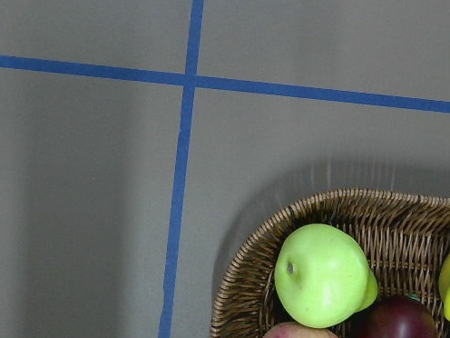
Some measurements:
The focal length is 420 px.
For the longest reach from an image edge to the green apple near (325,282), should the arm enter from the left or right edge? left
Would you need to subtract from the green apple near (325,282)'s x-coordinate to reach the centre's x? yes
